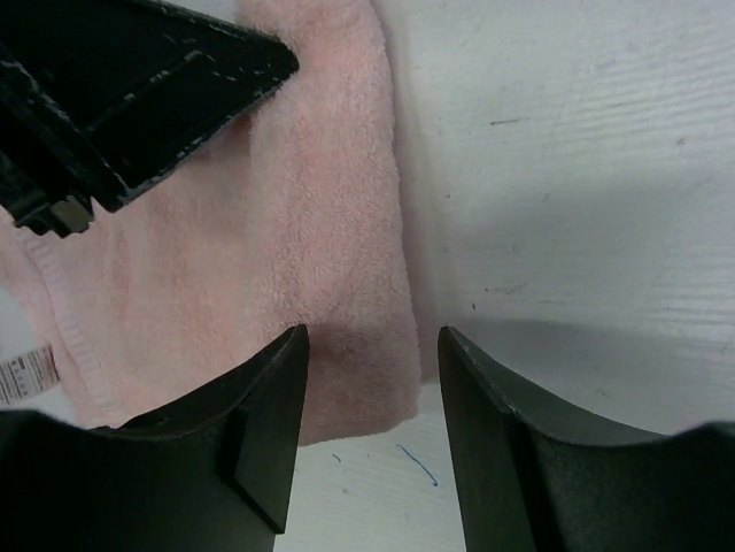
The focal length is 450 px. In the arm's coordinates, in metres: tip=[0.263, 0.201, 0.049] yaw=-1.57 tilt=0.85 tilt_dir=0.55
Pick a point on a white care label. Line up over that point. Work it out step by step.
White care label: at (29, 374)
Spot straight below the gripper: (383, 332)
Offset right in the image ~ -0.271 m
Offset up in the image ~ -0.070 m
Image right, in the arm's axes = (cos(yaw), sin(yaw)) = (cos(-1.57), sin(-1.57)) = (0.001, -1.000)
Image up, in the arm's axes = (-sin(yaw), cos(yaw)) = (1.000, 0.001)
Move = offset right * image right + offset up * image up = -0.271 * (0.001, -1.000) + (-0.070) * (1.000, 0.001) = (-0.070, 0.271) m
New position = tip + move = (0.263, 0.201) + (-0.070, 0.271) = (0.193, 0.472) m
Distance to move = sqrt((-0.070)**2 + 0.271**2) = 0.280 m
Lined up to begin with (within 0.02 m)? 0.280 >= 0.02, so no
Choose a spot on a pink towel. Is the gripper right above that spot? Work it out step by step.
Pink towel: at (271, 235)
Spot straight below the gripper: (383, 332)
Offset right in the image ~ -0.041 m
Offset up in the image ~ 0.032 m
Image right, in the arm's axes = (cos(yaw), sin(yaw)) = (cos(-1.57), sin(-1.57)) = (0.001, -1.000)
Image up, in the arm's axes = (-sin(yaw), cos(yaw)) = (1.000, 0.001)
Move = offset right * image right + offset up * image up = -0.041 * (0.001, -1.000) + 0.032 * (1.000, 0.001) = (0.032, 0.041) m
New position = tip + move = (0.263, 0.201) + (0.032, 0.041) = (0.295, 0.242) m
Distance to move = sqrt(0.032**2 + 0.041**2) = 0.052 m
Lined up (within 0.02 m)? 0.052 >= 0.02, so no
